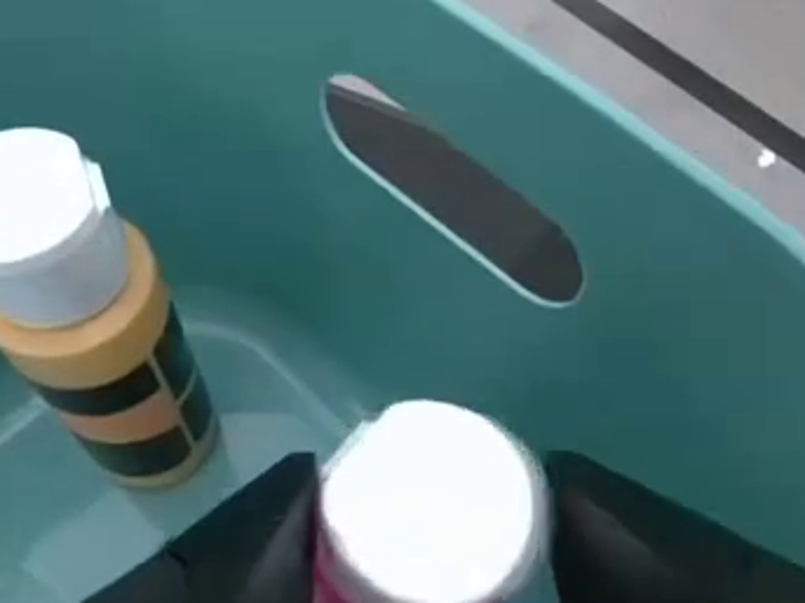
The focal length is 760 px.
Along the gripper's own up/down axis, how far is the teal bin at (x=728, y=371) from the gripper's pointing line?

0.018 meters up

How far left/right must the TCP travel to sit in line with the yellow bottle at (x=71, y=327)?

0.060 meters left

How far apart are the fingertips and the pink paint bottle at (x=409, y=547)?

0.018 meters

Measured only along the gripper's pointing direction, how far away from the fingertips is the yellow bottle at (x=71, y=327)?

0.029 meters

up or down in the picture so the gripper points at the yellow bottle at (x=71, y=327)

Up

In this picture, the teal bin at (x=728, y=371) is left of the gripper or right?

Right

